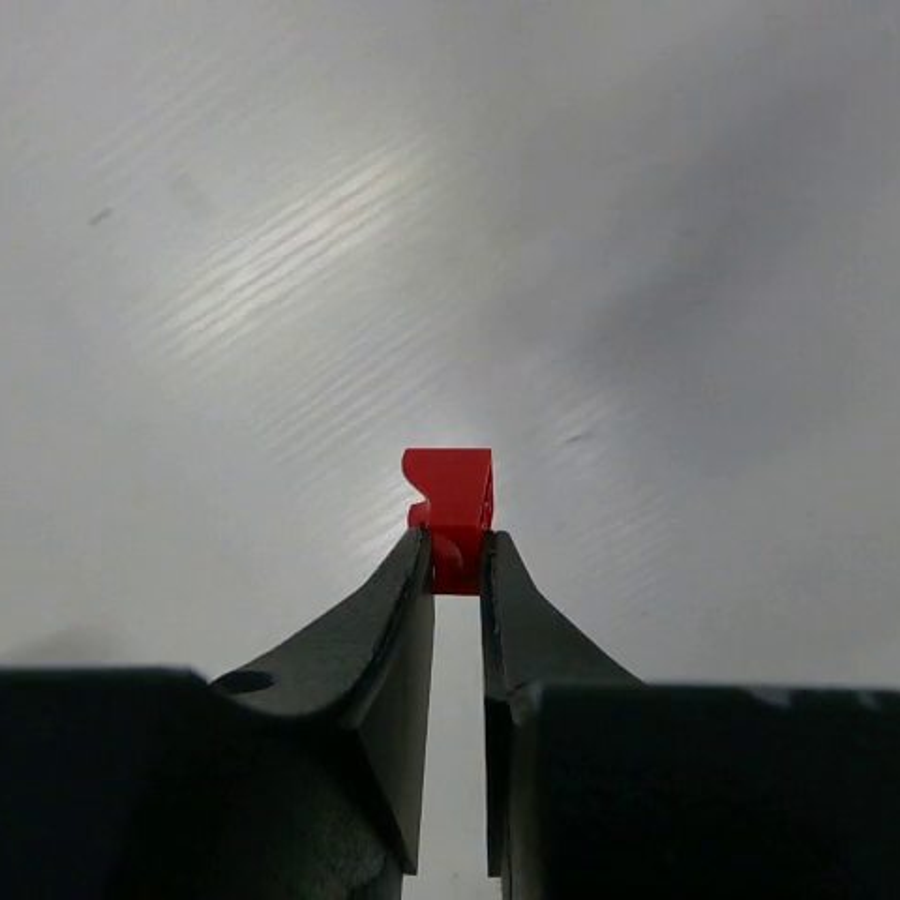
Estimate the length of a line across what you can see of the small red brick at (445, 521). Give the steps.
True size ≈ 1.6 cm
Endpoints: (409, 521), (490, 521)
Apparent size = 490 - 409 = 81 px
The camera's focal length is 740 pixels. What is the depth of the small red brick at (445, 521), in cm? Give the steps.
Depth = focal length * true size / apparent size = 740 * 1.6 / 81 = 14.6 cm
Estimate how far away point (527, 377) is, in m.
0.247
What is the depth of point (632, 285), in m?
0.236
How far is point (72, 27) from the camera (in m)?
0.212
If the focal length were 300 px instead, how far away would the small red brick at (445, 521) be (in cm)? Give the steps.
Depth = focal length * true size / apparent size = 300 * 1.6 / 81 = 5.9 cm
